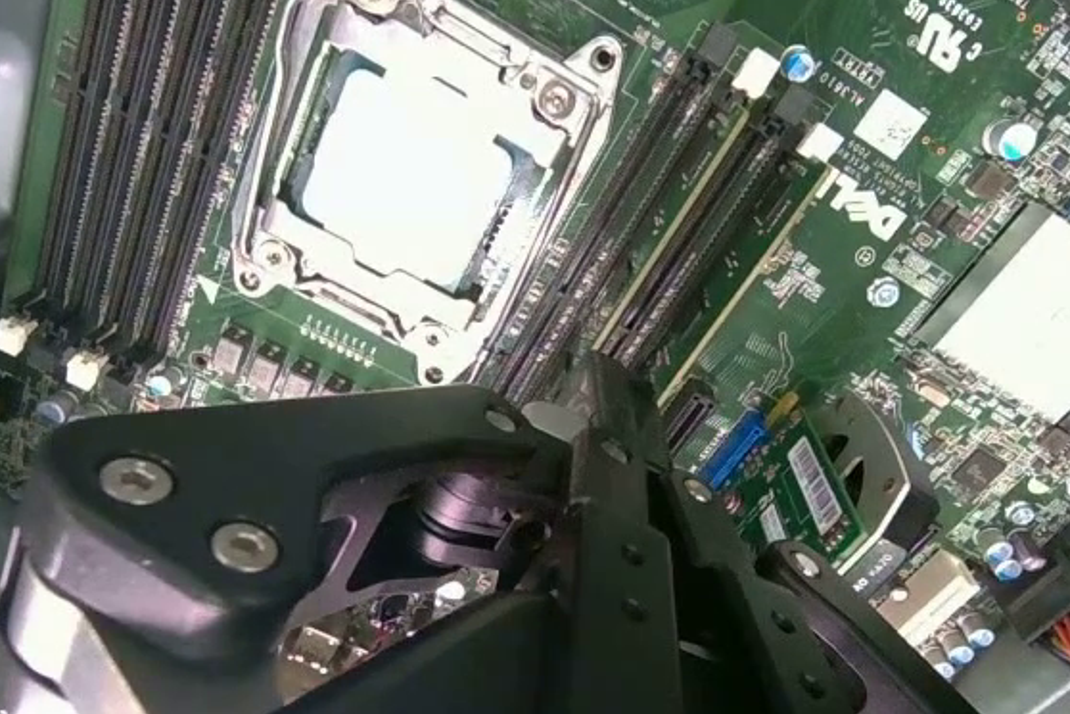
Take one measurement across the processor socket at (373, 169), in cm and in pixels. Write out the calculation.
Actual size ≈ 7.7 cm
Edges: (258, 137), (558, 222)
Apparent size = √((558 - 258)² + (222 - 137)²) = 312 px
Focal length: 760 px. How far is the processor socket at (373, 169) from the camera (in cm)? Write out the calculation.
Depth = focal length × actual size / apparent size = 760 × 7.7 / 312 = 18.8 cm
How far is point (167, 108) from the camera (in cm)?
18.3
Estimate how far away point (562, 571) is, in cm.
9.3
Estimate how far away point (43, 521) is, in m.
0.068
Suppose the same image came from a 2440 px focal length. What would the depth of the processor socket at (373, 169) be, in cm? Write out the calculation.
Depth = focal length × actual size / apparent size = 2440 × 7.7 / 312 = 60.2 cm
